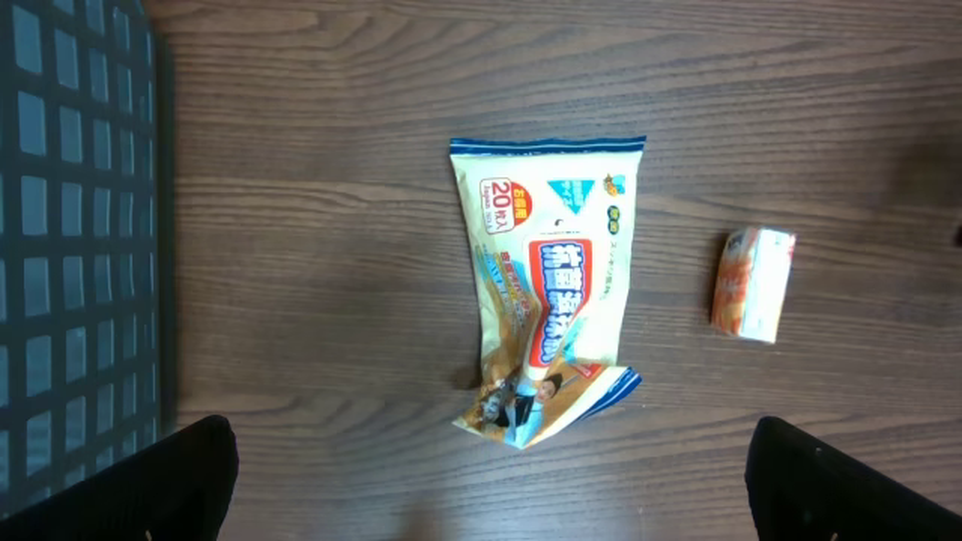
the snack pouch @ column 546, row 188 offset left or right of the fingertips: 4.3 centimeters right
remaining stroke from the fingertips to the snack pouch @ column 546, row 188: 24.8 centimeters
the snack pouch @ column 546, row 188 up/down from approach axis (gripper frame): 2.2 centimeters down
